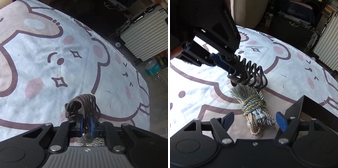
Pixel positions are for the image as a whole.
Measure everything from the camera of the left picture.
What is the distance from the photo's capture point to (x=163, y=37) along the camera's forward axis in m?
0.61

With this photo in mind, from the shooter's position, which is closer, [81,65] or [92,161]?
[92,161]

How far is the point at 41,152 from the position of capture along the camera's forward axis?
5.2cm

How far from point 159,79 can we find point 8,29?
1.78 metres

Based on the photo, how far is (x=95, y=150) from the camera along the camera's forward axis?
0.06 m

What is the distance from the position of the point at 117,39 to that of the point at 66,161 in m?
0.90

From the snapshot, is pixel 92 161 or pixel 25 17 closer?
pixel 92 161

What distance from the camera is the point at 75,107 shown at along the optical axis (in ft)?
0.52

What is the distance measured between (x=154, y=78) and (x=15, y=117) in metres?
1.31

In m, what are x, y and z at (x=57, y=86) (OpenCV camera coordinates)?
(-0.054, 0.005, 0.216)

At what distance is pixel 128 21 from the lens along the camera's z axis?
2.032 feet

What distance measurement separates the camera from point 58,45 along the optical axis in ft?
0.85

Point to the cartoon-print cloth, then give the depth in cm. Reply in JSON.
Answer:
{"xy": [30, 61], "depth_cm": 20.1}

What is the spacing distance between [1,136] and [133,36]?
0.91 meters

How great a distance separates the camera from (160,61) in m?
1.09

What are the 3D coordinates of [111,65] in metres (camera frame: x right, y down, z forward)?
(0.093, -0.064, 0.358)

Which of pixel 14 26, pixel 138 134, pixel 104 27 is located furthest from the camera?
pixel 104 27

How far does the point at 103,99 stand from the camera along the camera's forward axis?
276 mm
